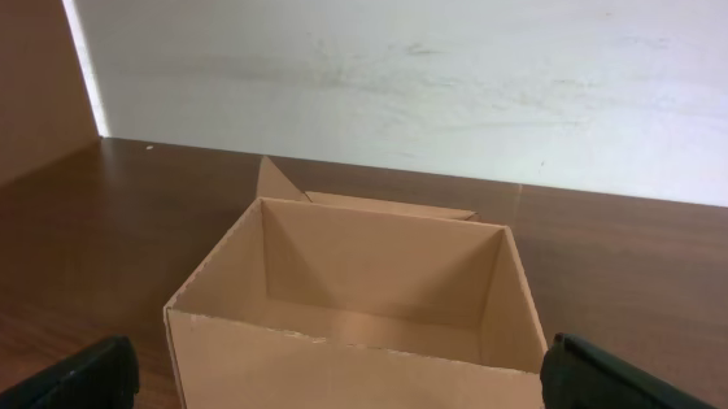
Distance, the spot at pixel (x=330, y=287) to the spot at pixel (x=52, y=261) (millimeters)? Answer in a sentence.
A straight line from the spot at pixel (x=330, y=287) to the spot at pixel (x=52, y=261) would be 285 millimetres long.
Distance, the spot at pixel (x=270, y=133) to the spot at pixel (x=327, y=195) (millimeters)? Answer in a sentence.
A straight line from the spot at pixel (x=270, y=133) to the spot at pixel (x=327, y=195) would be 180 millimetres long.
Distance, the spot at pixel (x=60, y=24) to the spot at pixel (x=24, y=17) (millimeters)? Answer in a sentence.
A straight line from the spot at pixel (x=60, y=24) to the spot at pixel (x=24, y=17) would be 61 millimetres long.
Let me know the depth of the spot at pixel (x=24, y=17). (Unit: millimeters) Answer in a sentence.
The spot at pixel (x=24, y=17) has a depth from the camera of 544 millimetres.
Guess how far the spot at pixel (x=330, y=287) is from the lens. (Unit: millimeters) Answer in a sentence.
The spot at pixel (x=330, y=287) sits 354 millimetres from the camera.
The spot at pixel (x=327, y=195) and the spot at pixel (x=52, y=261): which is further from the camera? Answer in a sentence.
For the spot at pixel (x=327, y=195) versus the spot at pixel (x=52, y=261), the deeper object is the spot at pixel (x=327, y=195).
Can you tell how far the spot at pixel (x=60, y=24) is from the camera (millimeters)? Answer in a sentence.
The spot at pixel (x=60, y=24) lies at roughly 602 millimetres from the camera.
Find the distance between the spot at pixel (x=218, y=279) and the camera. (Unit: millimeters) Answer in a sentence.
The range from the camera to the spot at pixel (x=218, y=279) is 271 millimetres.
